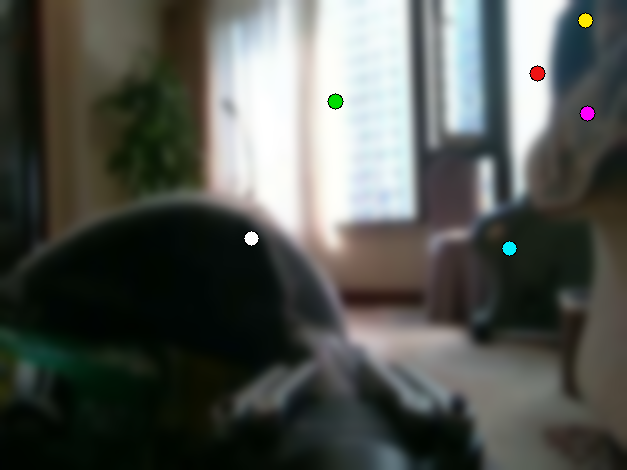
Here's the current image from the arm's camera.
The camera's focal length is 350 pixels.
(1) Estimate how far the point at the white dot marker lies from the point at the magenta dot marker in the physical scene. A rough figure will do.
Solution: 55 centimeters.
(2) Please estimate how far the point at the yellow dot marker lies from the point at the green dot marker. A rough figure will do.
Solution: 239 centimeters.
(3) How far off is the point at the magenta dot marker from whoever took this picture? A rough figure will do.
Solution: 51 centimeters.
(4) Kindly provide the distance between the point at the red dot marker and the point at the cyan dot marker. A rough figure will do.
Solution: 139 centimeters.
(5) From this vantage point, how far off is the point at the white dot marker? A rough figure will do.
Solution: 23 centimeters.
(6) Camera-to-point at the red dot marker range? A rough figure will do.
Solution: 257 centimeters.
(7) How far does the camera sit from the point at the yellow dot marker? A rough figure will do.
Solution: 85 centimeters.
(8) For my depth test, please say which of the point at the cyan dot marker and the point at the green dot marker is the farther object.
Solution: The point at the green dot marker.
